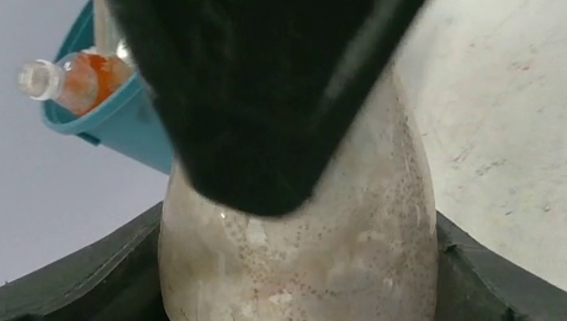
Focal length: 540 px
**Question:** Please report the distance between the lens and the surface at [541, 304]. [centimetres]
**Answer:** 7.6 centimetres

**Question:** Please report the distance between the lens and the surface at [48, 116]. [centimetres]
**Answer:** 47.9 centimetres

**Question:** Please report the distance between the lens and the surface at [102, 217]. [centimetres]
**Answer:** 73.1 centimetres

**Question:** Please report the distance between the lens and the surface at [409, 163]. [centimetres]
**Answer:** 10.5 centimetres

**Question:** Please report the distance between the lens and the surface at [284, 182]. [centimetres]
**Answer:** 6.2 centimetres

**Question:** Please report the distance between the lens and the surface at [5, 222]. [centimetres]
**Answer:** 64.9 centimetres

